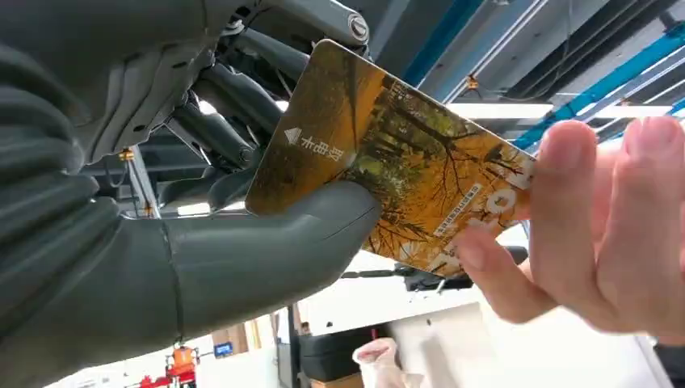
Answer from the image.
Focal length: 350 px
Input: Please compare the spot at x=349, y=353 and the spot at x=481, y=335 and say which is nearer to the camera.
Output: The spot at x=481, y=335 is closer to the camera.
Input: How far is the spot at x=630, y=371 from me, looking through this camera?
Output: 38.3 cm or so.
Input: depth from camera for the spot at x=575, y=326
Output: Maybe 39.0 cm.
